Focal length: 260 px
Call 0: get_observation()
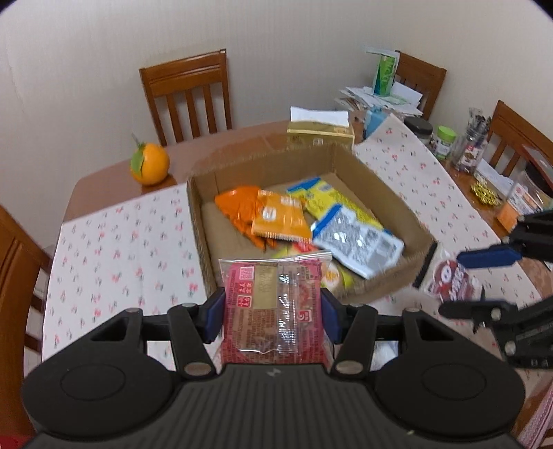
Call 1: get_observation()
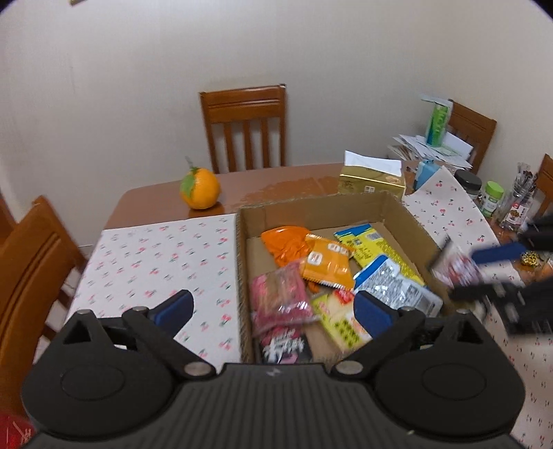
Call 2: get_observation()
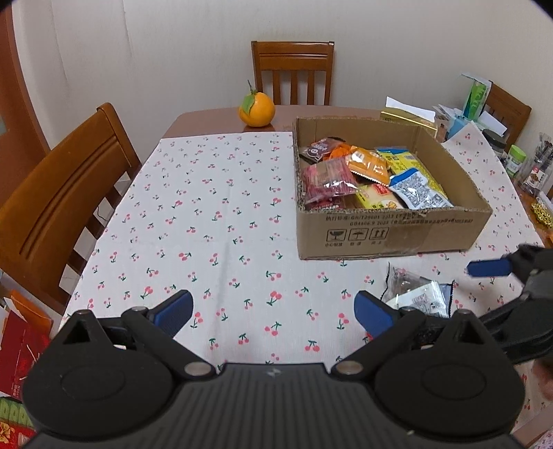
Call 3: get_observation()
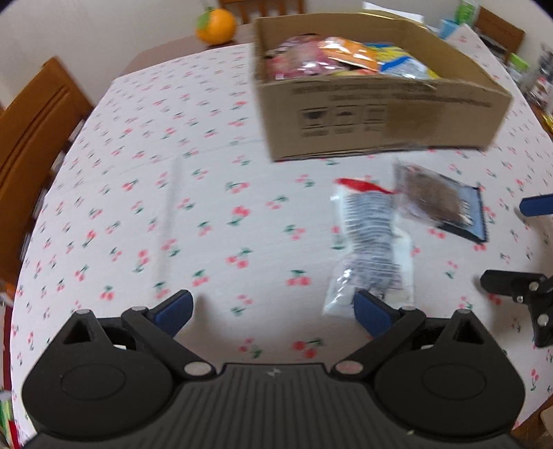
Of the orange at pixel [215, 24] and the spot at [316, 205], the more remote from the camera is the orange at pixel [215, 24].
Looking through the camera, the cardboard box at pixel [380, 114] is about 173 mm away.
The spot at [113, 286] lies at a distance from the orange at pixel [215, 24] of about 457 mm.
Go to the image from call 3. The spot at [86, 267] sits 183 mm from the camera.
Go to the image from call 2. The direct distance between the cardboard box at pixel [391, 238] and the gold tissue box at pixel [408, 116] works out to 365 mm.
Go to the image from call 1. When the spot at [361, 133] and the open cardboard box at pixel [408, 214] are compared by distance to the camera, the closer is the open cardboard box at pixel [408, 214].
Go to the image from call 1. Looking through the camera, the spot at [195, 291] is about 344 mm away.
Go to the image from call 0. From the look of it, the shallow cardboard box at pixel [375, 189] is 345 mm from the camera.
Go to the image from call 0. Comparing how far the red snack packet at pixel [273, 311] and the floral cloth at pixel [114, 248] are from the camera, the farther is the floral cloth.
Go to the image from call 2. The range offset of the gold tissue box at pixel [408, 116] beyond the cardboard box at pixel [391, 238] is 198 mm.
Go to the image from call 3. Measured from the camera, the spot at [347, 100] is 162 mm away.
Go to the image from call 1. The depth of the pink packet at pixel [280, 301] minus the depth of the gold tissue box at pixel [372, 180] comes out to -193 mm.
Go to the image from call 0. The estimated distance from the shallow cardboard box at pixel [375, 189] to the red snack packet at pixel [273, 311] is 280 mm.
